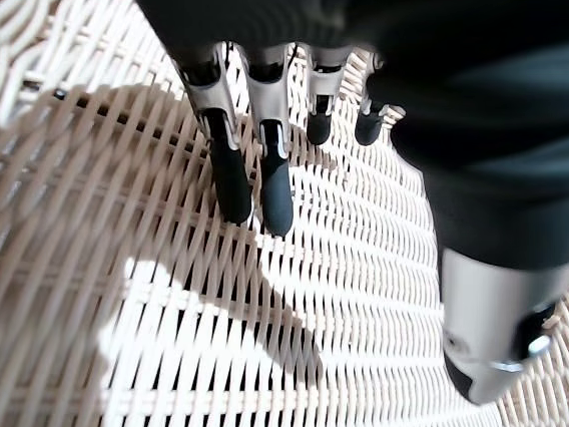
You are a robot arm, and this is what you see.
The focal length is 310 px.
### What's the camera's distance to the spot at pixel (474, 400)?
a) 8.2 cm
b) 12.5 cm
a) 8.2 cm

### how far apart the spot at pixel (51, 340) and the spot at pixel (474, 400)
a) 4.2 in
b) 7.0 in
a) 4.2 in

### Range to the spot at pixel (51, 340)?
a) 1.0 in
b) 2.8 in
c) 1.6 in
b) 2.8 in

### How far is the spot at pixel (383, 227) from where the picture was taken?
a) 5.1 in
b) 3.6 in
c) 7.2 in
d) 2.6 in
c) 7.2 in

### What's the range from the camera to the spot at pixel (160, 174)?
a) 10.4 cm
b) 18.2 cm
a) 10.4 cm

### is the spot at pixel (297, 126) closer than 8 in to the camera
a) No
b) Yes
b) Yes

